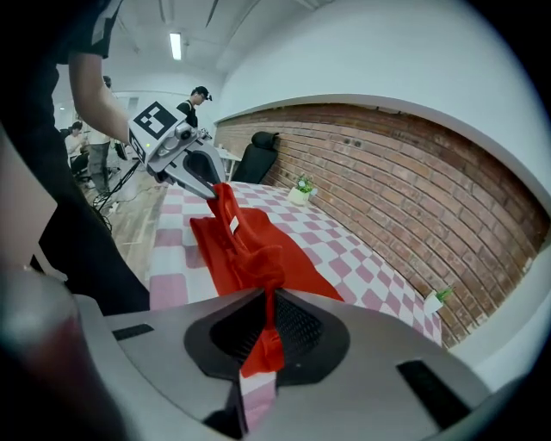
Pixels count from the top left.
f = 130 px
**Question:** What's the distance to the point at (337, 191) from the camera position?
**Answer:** It's roughly 70.2 centimetres from the lens.

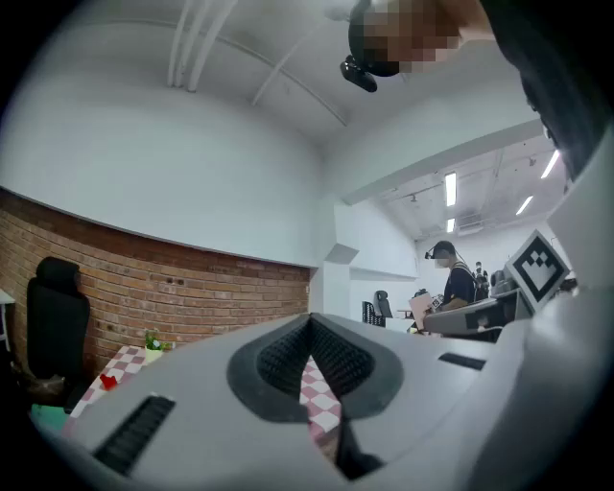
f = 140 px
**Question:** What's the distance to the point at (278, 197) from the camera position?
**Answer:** It's roughly 120.5 centimetres from the lens.

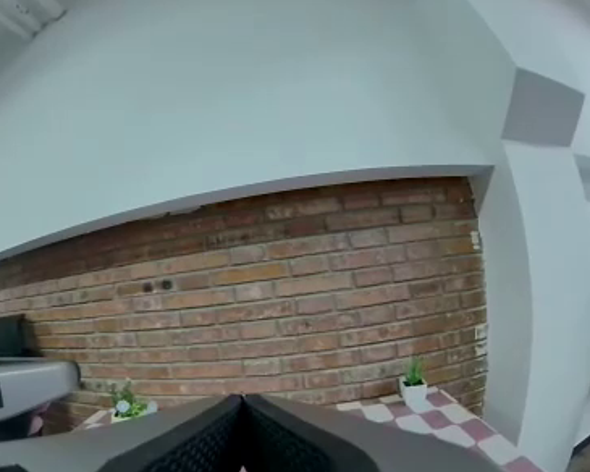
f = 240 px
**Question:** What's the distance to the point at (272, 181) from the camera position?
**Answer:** It's roughly 64.2 centimetres from the lens.

